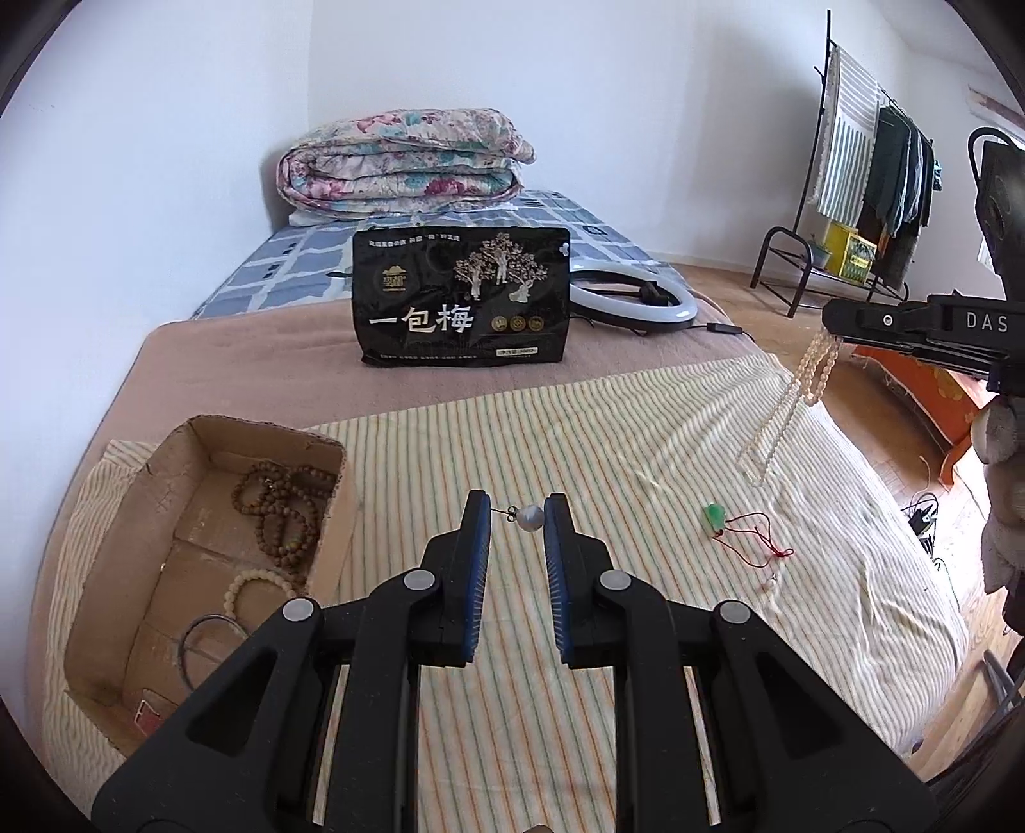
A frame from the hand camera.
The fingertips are 6 in off the bed.
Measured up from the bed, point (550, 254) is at 5 in.
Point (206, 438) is 2 in above the bed.
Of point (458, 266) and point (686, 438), point (686, 438) is lower.
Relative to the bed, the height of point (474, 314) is 2 in.
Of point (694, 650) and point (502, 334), point (694, 650) is higher.
